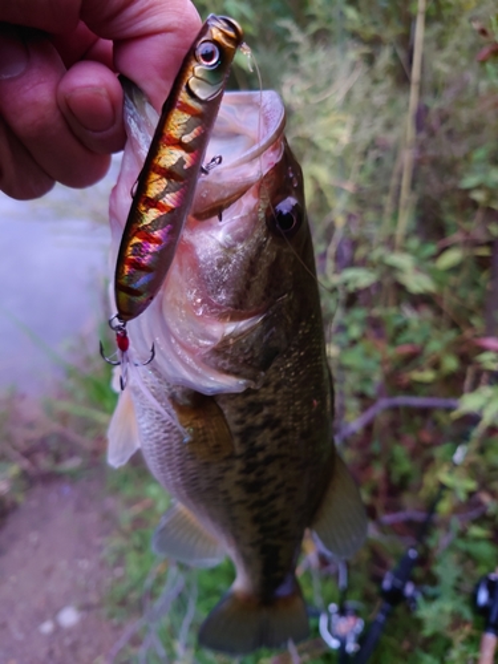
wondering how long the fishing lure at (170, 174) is Around 0.126 m
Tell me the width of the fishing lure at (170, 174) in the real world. Around 0.018 m
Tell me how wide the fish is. Around 0.100 m
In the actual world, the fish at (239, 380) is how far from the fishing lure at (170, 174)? Around 0.117 m
